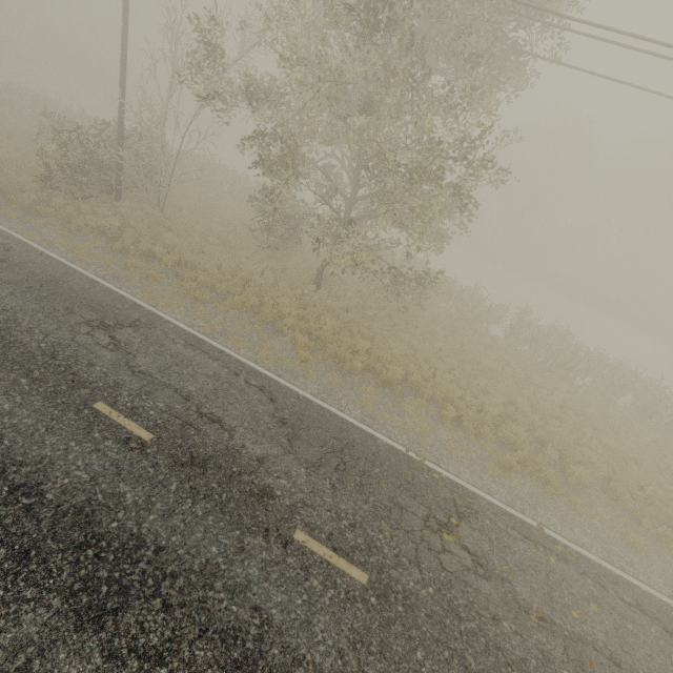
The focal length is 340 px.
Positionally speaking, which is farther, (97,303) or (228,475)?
(97,303)

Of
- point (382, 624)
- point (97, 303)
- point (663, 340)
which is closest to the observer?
point (382, 624)

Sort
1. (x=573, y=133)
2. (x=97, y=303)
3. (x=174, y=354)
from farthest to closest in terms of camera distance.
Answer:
1. (x=573, y=133)
2. (x=97, y=303)
3. (x=174, y=354)

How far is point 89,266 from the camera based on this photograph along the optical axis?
1187 centimetres

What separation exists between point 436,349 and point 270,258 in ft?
32.5

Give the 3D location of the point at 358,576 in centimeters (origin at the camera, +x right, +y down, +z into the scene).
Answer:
(38, 428, 599)

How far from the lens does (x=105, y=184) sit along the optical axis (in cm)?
1681

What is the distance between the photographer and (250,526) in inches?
241

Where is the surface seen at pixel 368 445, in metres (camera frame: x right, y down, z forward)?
(0.84, 2.85, 8.81)

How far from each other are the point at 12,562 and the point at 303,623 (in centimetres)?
429

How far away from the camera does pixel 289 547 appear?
6.04 meters

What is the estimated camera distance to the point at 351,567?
20.0 ft

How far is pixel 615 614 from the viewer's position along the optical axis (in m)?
7.04

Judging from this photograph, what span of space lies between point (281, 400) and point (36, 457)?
4.99 metres

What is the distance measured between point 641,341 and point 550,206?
1908cm

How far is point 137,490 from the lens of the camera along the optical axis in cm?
602

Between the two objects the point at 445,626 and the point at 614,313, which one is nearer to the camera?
the point at 445,626

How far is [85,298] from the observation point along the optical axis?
1005cm

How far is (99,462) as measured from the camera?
245 inches

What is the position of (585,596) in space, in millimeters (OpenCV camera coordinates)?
(5286, 5532, 7152)

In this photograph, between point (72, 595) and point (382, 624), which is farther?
point (382, 624)
